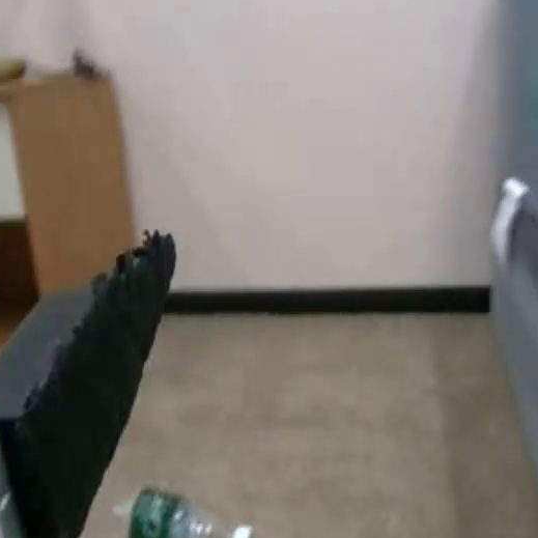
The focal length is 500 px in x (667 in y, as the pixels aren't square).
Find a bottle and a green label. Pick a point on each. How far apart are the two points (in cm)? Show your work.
Bottle: at (175, 535), depth ≈ 63.2 cm
Green label: at (151, 516), depth ≈ 63.0 cm
Gap in the image plane ≈ 3.5 cm
Depth gap = 63.2 - 63.0 = 0.2 cm
Distance = √(gap in the image plane² + depth gap²) = √(3.5² + 0.2²) = 3.5 cm
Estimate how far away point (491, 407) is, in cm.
88.7
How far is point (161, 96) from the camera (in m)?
1.13
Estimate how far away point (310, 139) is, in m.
1.12
